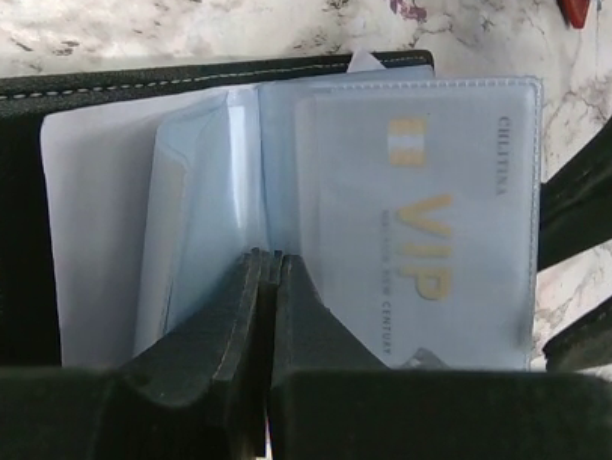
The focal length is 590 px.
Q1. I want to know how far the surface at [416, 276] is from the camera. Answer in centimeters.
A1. 14.5 cm

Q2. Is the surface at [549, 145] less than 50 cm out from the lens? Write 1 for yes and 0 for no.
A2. 1

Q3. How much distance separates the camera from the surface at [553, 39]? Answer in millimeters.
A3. 279 mm

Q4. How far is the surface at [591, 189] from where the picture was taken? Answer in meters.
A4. 0.140 m

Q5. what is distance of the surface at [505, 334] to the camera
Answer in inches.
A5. 5.7 in

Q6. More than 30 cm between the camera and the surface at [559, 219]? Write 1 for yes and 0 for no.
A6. 0

